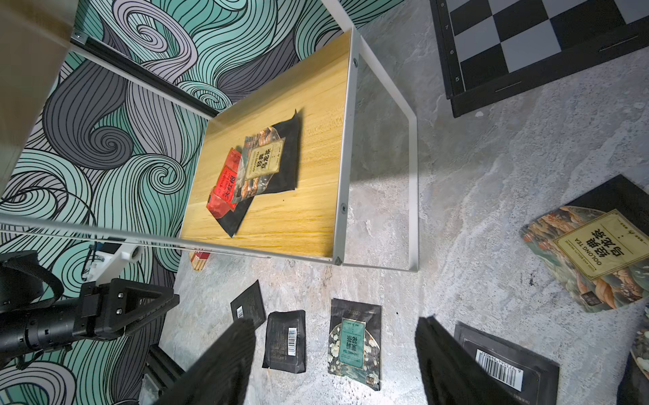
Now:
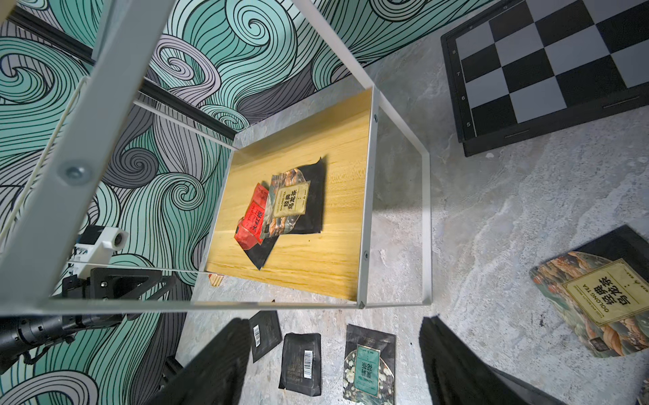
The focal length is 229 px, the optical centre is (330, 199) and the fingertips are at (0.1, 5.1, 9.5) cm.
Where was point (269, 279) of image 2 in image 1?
[242, 246]
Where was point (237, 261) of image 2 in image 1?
[210, 232]
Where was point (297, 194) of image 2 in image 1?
[271, 152]
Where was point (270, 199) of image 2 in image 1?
[243, 162]
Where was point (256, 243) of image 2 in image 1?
[228, 210]
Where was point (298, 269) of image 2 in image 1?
[271, 231]
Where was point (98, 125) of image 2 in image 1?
out of view
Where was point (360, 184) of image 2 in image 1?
[338, 132]
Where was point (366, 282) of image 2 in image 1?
[344, 237]
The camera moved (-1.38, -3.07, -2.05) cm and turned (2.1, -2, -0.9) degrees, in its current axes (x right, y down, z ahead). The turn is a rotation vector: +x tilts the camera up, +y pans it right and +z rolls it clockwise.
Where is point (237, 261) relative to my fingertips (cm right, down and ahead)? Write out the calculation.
Match in image 1: (210, 232)
Lens distortion: small, but non-square pixels can throw off triangulation
Depth ~ 29.7 cm
Right of the camera ~ -12.1 cm
Down from the camera ~ 7.5 cm
Offset = (right, down, depth) - fingertips = (-12.1, 7.5, 29.7) - (0.1, 5.1, 9.5) = (-12.2, 2.4, 20.2) cm
Between the fingers? no
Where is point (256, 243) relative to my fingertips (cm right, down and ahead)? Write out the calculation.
Match in image 1: (228, 210)
Lens distortion: small, but non-square pixels can throw off triangulation
Depth ~ 28.0 cm
Right of the camera ~ -9.1 cm
Down from the camera ~ 5.0 cm
Offset = (right, down, depth) - fingertips = (-9.1, 5.0, 28.0) - (0.1, 5.1, 9.5) = (-9.2, -0.1, 18.5) cm
Between the fingers? no
